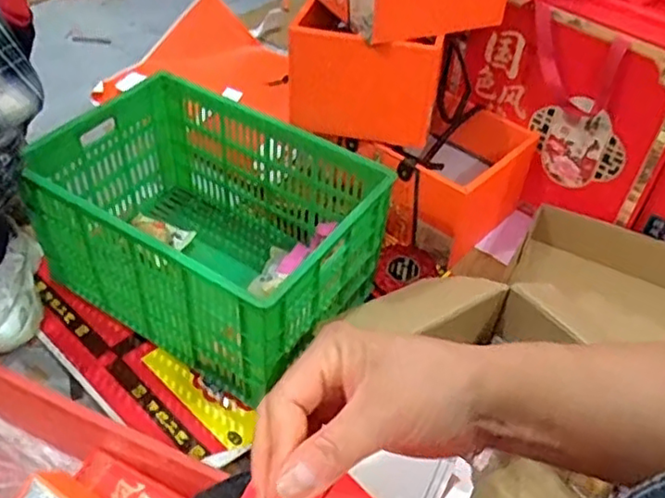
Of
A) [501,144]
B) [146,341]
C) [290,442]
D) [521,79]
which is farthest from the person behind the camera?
[501,144]

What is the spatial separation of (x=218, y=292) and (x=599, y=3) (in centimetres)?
76.8

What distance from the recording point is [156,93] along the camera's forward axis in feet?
3.659

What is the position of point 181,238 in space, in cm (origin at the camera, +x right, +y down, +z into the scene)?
(-27.3, -1.9, 114.6)

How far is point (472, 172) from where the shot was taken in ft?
4.334

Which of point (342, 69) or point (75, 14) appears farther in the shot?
point (75, 14)

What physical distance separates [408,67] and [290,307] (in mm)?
443

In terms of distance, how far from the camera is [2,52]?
74.0 cm

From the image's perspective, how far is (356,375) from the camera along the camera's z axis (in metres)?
0.288

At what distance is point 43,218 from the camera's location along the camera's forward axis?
96.5 cm

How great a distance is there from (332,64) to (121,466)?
0.670 m

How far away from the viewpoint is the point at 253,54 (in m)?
1.616

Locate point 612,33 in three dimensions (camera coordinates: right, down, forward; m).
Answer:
(0.433, -0.333, 0.977)

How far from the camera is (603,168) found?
1.127 metres

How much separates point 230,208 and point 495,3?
0.598m

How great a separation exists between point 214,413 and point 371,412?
0.708m

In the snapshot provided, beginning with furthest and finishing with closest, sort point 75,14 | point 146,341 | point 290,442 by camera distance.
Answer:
point 75,14 → point 146,341 → point 290,442

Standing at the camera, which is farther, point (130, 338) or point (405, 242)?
point (405, 242)

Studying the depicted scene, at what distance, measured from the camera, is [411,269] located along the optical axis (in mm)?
1168

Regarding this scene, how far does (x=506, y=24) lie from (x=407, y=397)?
3.134 ft

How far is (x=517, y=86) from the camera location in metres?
1.149

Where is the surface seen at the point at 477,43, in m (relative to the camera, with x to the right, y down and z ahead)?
(0.261, -0.370, 1.139)

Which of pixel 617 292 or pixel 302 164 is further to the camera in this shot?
pixel 617 292
